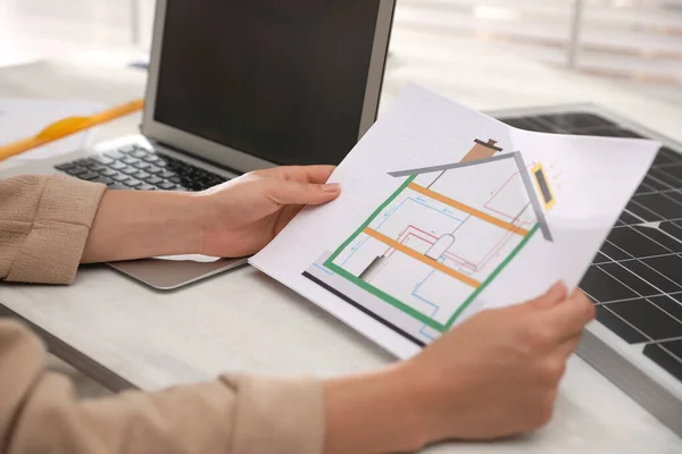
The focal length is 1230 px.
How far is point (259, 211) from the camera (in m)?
1.089
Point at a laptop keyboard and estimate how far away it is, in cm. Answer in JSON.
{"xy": [141, 170], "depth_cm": 128.1}
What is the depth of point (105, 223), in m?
1.080
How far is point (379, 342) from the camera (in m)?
0.966
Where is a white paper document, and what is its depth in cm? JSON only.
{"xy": [451, 218], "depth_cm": 100.9}
